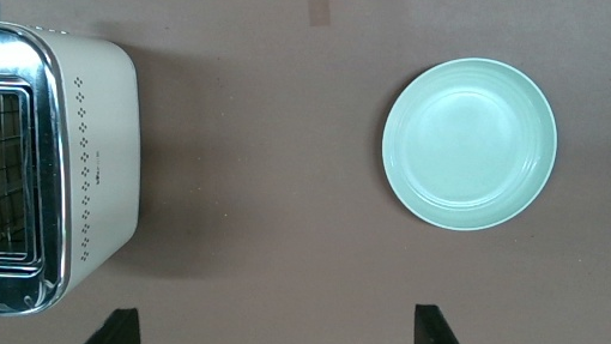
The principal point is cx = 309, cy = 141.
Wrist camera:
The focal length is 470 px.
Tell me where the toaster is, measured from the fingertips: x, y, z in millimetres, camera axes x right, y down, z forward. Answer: (-203, -94, 202)
